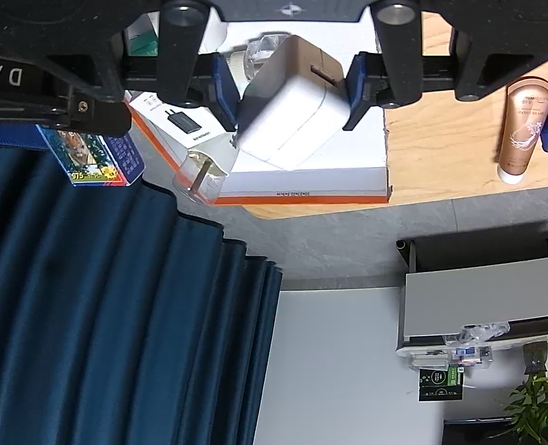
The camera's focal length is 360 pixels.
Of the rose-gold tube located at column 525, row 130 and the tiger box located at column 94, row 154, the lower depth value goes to the tiger box.
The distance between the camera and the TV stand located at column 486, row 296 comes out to 1.049 meters.
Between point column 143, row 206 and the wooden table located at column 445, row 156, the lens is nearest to the wooden table located at column 445, row 156.
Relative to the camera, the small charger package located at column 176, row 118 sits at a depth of 0.296 meters.
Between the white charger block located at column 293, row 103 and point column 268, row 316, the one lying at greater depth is point column 268, row 316.
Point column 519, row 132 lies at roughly 0.274 meters from the camera.
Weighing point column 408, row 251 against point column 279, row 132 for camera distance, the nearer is point column 279, row 132.
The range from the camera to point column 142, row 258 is 1.234 meters.
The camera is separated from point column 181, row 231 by 1.479 meters.
